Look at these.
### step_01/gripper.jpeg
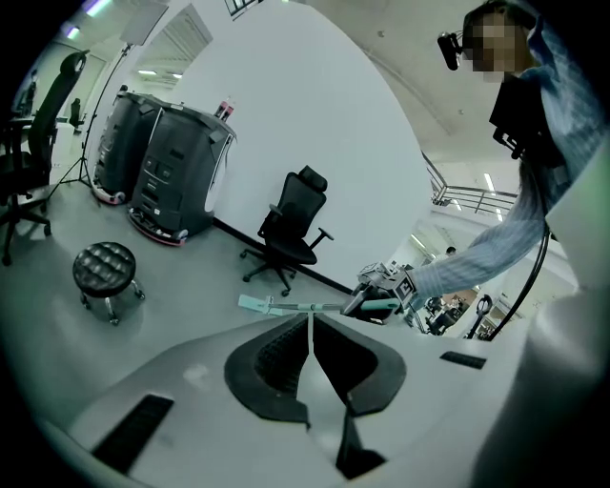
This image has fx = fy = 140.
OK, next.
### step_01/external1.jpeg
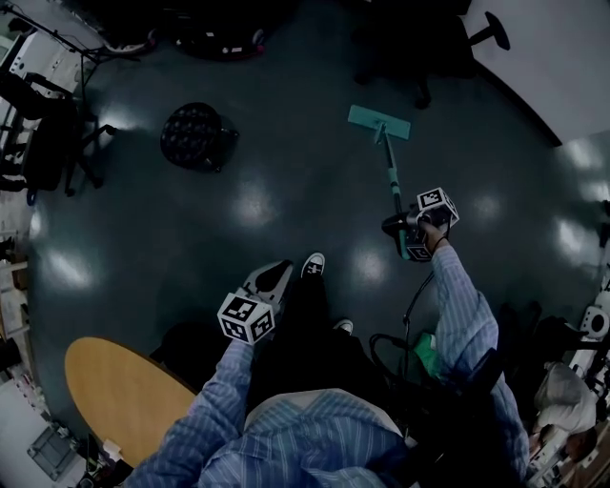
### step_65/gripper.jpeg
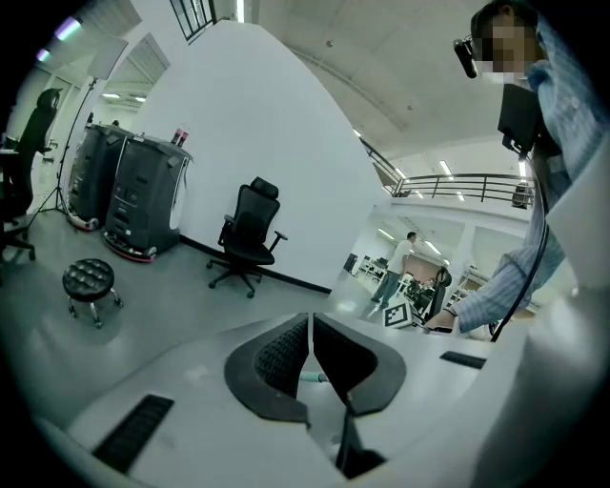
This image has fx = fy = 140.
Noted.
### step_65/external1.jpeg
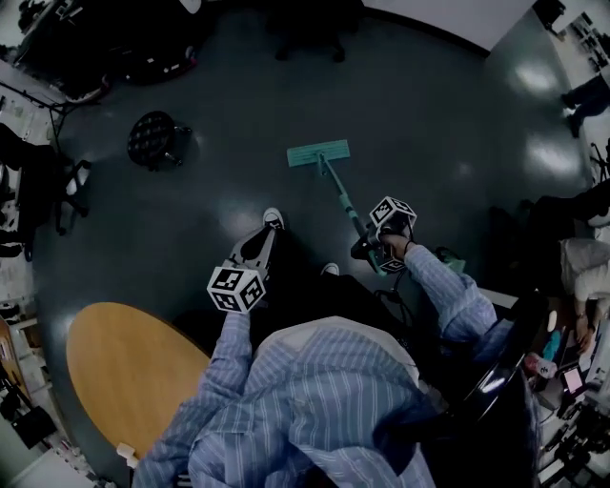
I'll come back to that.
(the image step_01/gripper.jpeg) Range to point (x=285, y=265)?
Around 5.5 ft.
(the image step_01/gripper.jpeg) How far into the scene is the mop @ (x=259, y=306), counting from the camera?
Around 3.4 ft.
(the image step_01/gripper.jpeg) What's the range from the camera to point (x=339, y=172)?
Around 5.0 ft.
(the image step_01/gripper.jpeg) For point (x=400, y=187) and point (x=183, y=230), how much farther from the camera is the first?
Around 2.0 ft.
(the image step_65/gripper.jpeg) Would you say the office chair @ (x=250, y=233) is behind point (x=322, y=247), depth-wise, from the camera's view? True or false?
False.
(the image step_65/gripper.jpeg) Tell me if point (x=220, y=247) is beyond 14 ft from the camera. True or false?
False.
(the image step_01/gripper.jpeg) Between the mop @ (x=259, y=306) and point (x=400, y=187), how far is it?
Around 6.8 ft.
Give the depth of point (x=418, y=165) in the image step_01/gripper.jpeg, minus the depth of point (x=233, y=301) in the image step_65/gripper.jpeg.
1.0 ft.
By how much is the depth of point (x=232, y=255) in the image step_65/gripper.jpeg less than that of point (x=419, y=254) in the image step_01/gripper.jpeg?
13.9 ft.
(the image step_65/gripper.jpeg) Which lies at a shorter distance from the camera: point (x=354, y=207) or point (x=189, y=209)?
Point (x=189, y=209).
